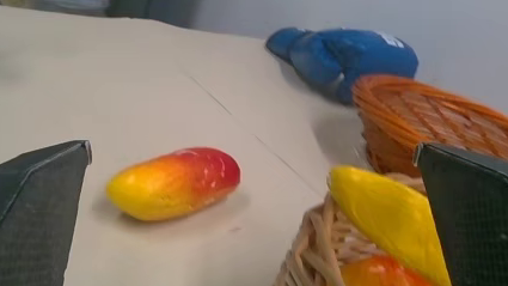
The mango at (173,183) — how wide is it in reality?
About 4.6 cm
